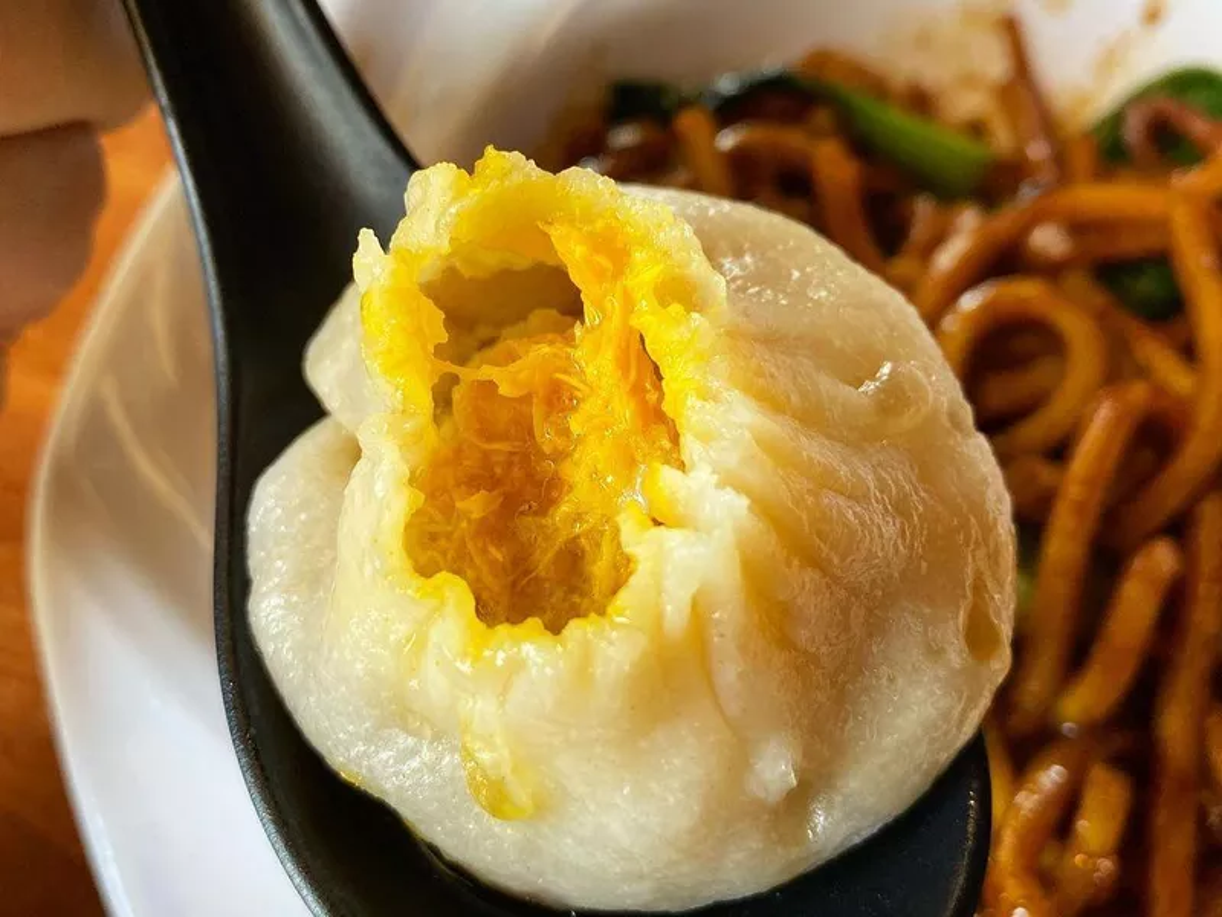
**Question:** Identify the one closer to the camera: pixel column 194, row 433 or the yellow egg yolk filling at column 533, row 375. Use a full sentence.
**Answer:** Of the two, pixel column 194, row 433 and the yellow egg yolk filling at column 533, row 375, the one nearest the camera is the yellow egg yolk filling at column 533, row 375.

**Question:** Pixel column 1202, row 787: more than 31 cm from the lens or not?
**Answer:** No

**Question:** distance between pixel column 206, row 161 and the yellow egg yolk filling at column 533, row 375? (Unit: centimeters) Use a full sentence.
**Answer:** The Euclidean distance from pixel column 206, row 161 to the yellow egg yolk filling at column 533, row 375 measures 4.5 cm.

